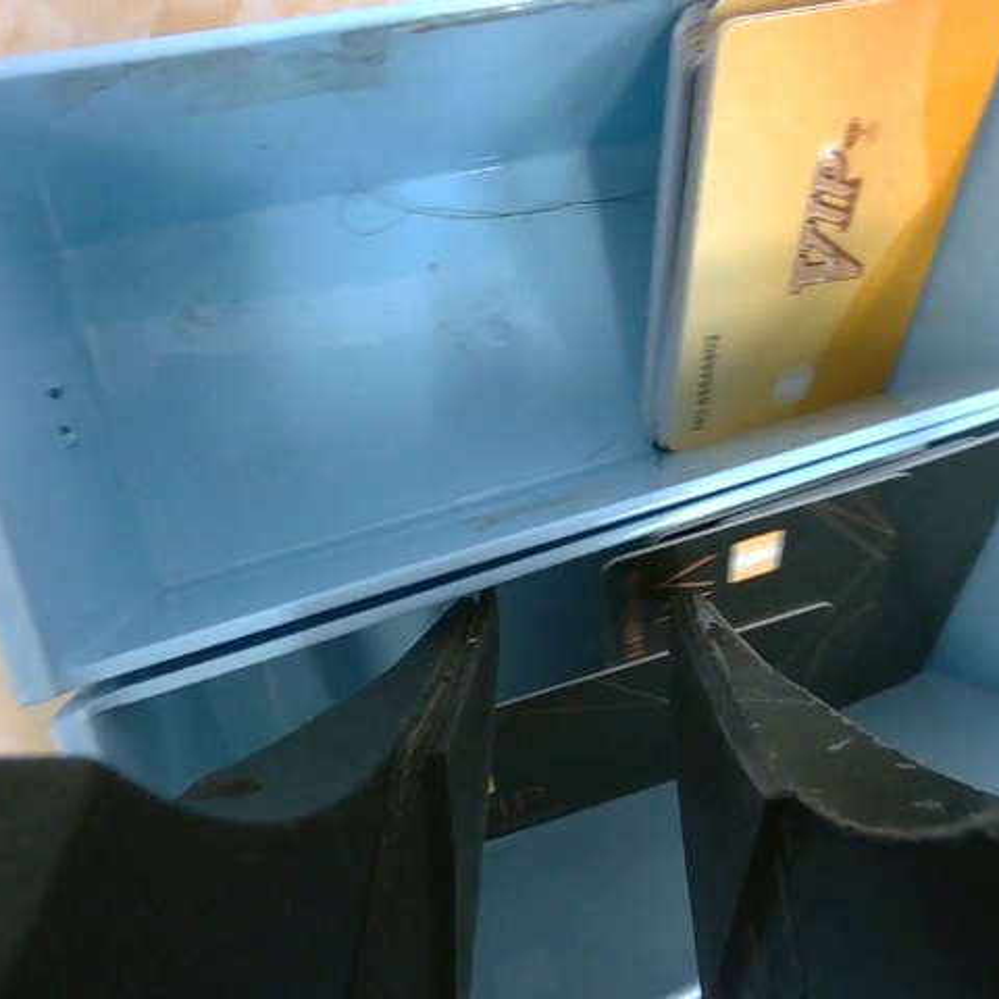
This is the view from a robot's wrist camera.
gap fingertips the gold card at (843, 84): 10 centimetres
